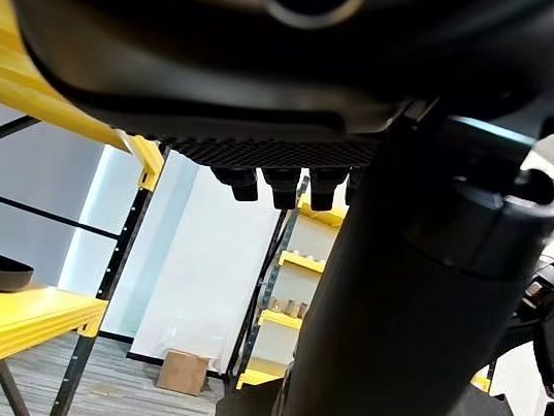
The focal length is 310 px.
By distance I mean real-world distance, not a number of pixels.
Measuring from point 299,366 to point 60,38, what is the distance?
7.6 centimetres

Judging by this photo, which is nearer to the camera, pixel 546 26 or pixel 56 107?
pixel 546 26

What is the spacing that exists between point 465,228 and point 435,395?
3.5 cm

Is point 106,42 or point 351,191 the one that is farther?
point 351,191

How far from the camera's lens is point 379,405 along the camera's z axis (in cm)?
6.1

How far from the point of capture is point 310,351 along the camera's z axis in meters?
0.07

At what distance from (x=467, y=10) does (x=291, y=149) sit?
46 mm

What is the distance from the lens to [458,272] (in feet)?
0.16

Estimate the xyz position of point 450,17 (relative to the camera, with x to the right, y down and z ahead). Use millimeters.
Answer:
(22, -24, 40)

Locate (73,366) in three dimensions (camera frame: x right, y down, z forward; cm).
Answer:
(-51.4, 40.6, 82.3)

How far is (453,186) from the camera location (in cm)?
4.9

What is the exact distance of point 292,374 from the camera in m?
0.08

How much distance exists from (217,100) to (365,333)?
0.05m

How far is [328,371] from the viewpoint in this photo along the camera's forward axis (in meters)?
0.06

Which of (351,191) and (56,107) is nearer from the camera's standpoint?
(351,191)

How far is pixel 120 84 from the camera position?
5.5 centimetres

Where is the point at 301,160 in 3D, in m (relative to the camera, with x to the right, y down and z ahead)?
(0.007, -0.013, 0.087)

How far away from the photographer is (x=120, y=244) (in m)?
0.90

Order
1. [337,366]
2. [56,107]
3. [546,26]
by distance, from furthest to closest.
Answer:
[56,107], [337,366], [546,26]

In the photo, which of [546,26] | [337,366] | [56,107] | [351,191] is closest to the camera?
[546,26]

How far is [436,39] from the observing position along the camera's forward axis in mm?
42

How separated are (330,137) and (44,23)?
0.153 feet

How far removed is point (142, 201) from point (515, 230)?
985mm
